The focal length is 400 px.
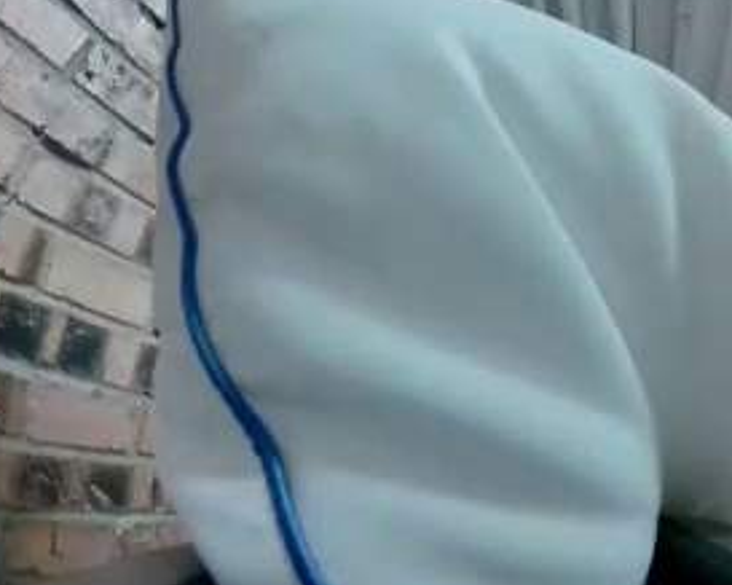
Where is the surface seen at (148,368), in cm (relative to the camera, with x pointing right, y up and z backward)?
(-23.1, -7.6, -42.0)

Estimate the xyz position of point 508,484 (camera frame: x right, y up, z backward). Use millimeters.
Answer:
(21, -29, -55)

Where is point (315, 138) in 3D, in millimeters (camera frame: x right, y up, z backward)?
(-9, 24, -64)

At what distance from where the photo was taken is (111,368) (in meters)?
0.39

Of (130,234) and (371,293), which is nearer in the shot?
(371,293)

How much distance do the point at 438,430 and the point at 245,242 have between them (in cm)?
4.2

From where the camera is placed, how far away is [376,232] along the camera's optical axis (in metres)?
0.06

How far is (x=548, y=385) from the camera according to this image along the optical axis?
59 millimetres

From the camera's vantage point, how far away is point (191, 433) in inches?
2.55

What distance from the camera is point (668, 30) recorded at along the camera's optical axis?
136.6 cm

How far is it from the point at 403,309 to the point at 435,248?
0.035ft

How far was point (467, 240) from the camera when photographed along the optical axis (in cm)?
6.0

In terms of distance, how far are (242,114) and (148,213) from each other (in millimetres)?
418

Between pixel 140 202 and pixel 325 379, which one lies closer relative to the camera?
pixel 325 379

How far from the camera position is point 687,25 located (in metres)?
1.30

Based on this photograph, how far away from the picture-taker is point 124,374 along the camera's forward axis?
397 millimetres

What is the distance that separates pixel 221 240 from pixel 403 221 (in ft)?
0.10

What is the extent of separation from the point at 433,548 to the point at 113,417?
43.0 centimetres

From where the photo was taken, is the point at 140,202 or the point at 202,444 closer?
the point at 202,444

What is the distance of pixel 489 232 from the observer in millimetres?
60

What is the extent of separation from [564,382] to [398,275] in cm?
3.2
